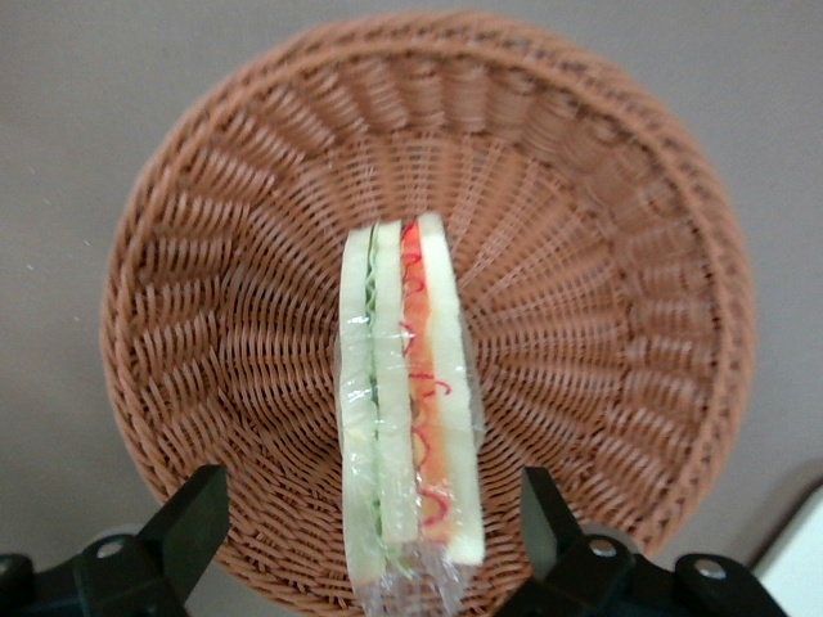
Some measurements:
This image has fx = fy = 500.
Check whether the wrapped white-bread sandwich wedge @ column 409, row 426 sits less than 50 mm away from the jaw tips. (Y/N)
Y
